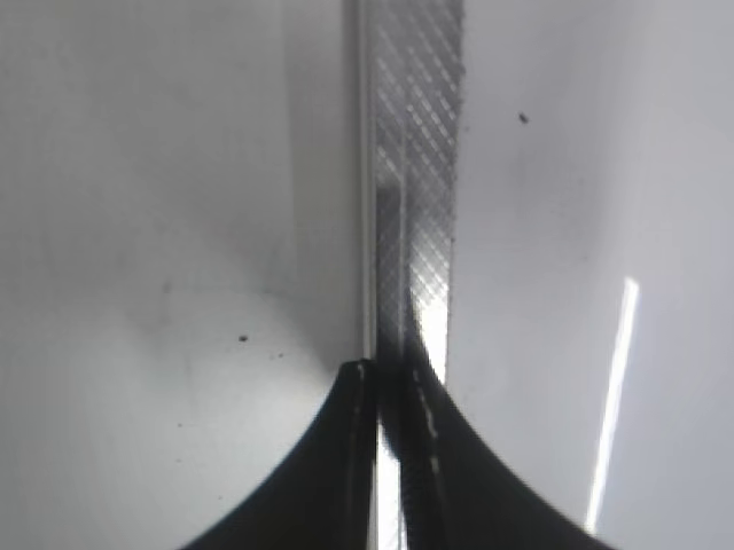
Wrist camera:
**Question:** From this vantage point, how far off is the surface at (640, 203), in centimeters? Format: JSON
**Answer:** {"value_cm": 11.5}

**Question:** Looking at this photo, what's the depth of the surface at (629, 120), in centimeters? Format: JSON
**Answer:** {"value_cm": 10.9}

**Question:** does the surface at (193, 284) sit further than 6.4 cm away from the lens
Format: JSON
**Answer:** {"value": true}

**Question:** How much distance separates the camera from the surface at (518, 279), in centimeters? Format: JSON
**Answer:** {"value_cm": 11.7}

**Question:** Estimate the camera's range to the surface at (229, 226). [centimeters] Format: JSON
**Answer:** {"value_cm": 10.5}

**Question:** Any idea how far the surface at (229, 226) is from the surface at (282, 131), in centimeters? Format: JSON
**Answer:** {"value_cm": 2.0}

